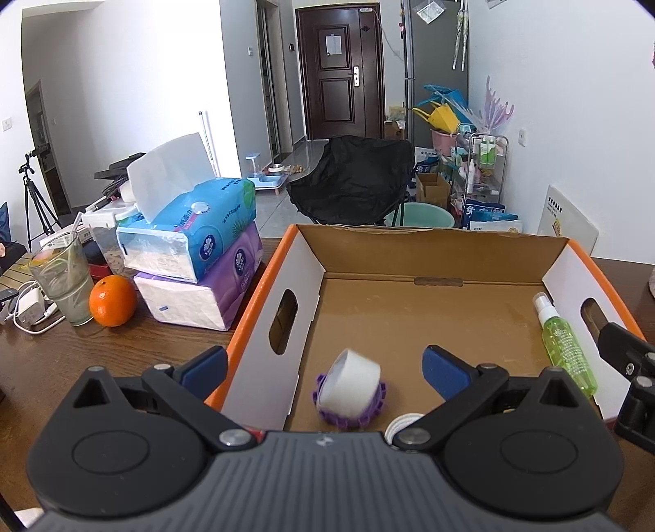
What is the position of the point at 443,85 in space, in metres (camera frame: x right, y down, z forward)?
(1.031, -1.654, 2.183)

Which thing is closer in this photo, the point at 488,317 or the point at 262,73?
the point at 488,317

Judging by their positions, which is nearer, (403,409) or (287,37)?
(403,409)

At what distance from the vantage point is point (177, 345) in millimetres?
288

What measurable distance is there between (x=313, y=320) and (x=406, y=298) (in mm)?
102

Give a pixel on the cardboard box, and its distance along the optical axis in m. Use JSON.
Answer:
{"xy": [430, 254], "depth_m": 0.320}

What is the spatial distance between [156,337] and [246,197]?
187 mm

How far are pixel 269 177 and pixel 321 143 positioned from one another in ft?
5.916

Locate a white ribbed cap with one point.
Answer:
(403, 422)

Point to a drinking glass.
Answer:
[62, 280]

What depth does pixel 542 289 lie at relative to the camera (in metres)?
0.308

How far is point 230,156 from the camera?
2437mm

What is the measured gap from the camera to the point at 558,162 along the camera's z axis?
37.89 inches

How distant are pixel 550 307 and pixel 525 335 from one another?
3.9 cm

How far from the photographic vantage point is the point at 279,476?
0.156 feet

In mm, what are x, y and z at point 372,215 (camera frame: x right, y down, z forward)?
(198, -245, 1285)

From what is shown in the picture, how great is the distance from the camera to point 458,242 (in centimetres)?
30.6

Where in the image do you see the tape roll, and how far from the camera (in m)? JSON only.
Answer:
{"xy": [349, 388], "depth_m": 0.180}

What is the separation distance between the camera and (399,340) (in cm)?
27.8

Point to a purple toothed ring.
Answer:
[371,413]

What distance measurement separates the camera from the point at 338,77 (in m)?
3.722
